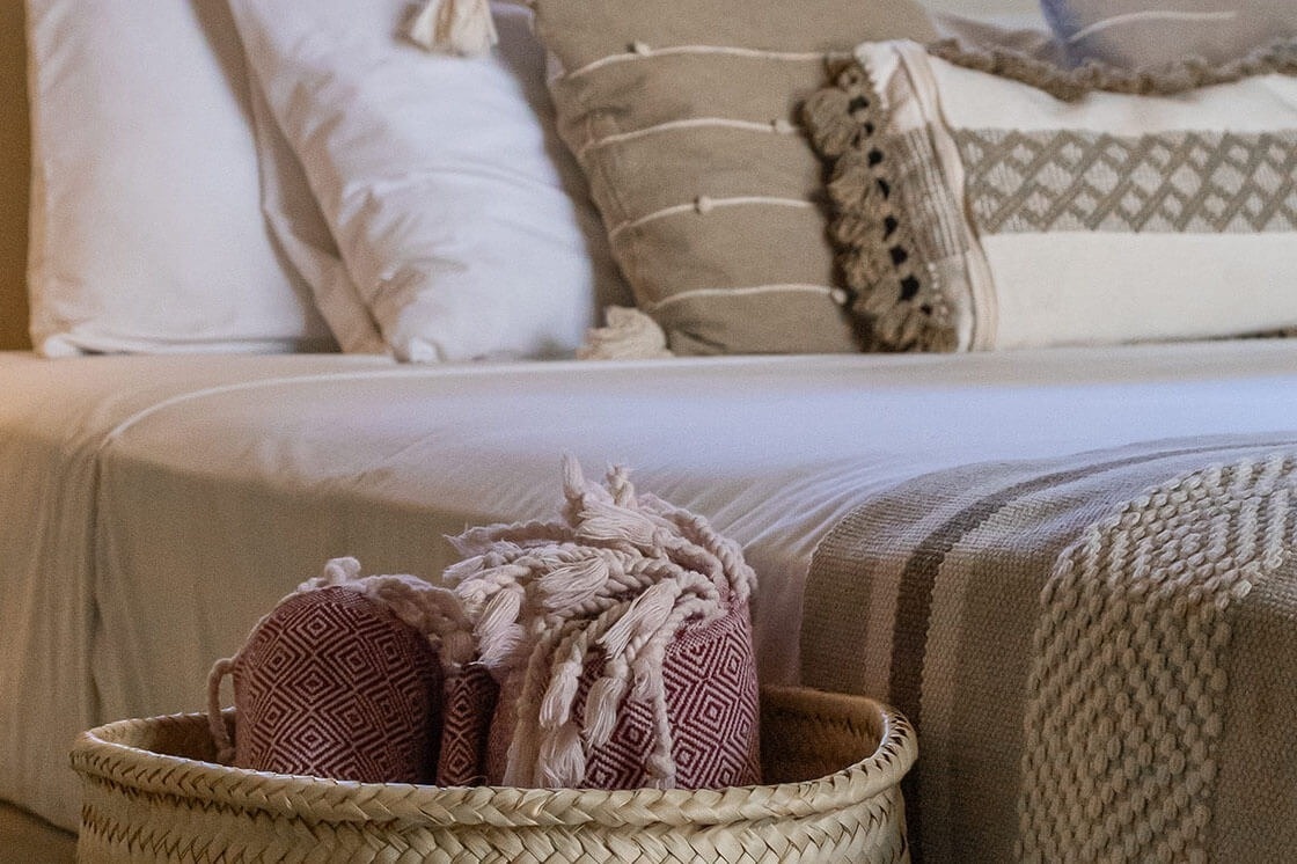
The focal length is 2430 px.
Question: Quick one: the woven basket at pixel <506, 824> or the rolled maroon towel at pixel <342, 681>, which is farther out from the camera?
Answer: the rolled maroon towel

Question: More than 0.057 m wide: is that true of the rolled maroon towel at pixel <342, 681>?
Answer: yep

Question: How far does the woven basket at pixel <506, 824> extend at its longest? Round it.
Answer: around 0.36 m

